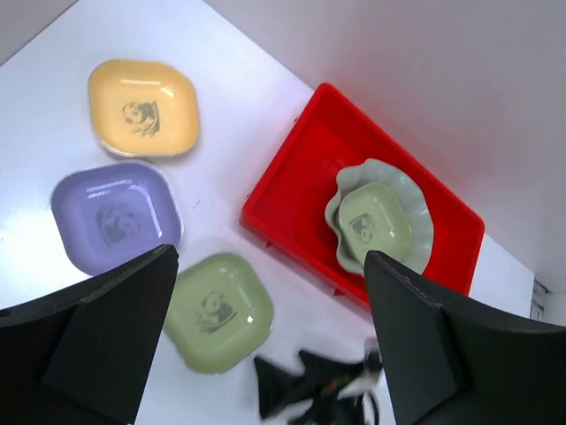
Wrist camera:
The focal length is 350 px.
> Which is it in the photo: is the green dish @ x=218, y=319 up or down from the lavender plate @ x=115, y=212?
down
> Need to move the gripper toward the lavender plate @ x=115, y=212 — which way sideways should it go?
left
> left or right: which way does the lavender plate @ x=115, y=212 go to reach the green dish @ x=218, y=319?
right
